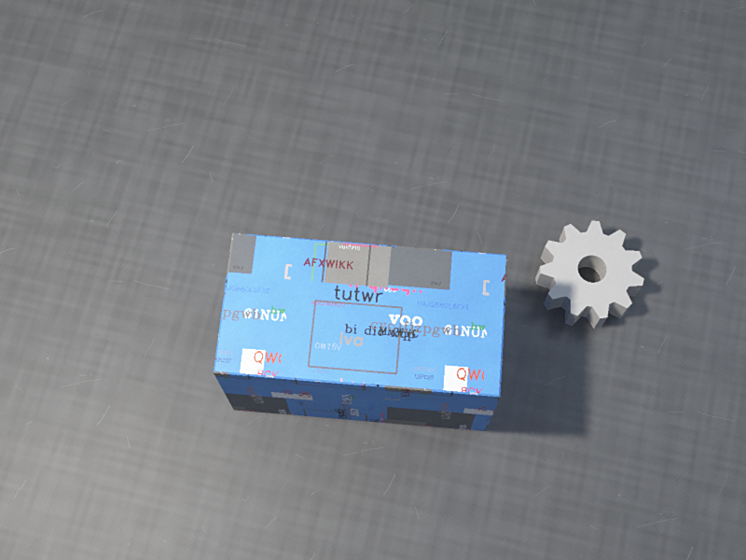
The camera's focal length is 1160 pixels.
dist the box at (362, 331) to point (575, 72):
0.226 metres
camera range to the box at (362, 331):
0.528 metres
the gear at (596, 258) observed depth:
0.605 metres
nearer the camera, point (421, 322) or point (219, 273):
point (421, 322)
